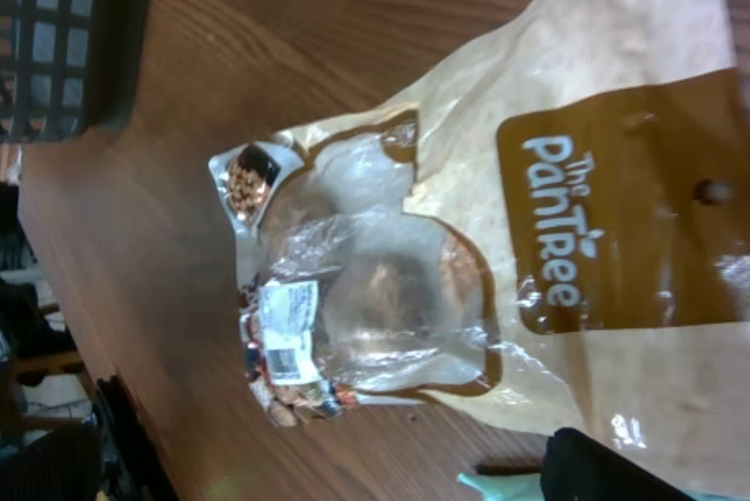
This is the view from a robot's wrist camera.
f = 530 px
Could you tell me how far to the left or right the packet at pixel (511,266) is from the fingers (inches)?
right 2.5 inches
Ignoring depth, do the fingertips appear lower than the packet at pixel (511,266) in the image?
yes
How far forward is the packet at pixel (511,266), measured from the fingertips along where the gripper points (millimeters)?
roughly 93 millimeters
